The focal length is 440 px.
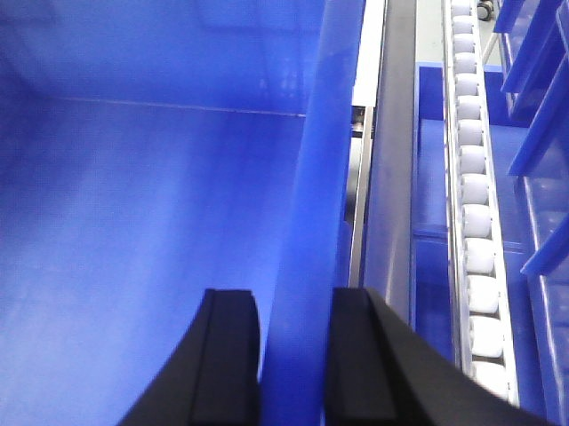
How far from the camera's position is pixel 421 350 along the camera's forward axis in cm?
8.4

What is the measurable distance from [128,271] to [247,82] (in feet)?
0.52

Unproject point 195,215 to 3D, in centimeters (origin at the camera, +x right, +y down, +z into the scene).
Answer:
(-6.4, 1.3, 31.3)

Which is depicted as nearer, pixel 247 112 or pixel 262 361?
pixel 262 361

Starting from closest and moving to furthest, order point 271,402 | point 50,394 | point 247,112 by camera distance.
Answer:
point 271,402
point 50,394
point 247,112

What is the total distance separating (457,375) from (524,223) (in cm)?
45.3

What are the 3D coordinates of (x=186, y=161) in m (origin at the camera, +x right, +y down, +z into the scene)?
(-0.075, -0.028, 0.336)

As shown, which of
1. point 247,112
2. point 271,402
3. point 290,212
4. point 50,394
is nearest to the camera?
point 271,402

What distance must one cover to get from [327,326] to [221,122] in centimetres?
27.4

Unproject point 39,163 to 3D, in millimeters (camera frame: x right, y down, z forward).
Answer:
(-193, -26, 347)

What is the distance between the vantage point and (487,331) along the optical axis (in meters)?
0.34

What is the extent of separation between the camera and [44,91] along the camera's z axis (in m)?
0.38

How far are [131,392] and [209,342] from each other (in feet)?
0.65

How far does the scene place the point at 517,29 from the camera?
20.90 inches

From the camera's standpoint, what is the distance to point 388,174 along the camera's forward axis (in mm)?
374

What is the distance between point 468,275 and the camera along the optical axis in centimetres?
37.6

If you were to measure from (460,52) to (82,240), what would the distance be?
0.46 meters

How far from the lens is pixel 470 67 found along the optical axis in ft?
1.66

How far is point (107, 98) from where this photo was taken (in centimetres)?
37.2

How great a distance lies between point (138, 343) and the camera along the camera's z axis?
0.27 meters

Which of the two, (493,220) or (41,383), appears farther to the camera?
(493,220)

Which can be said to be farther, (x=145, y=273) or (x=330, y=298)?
(x=145, y=273)

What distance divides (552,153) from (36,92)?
47.7 centimetres
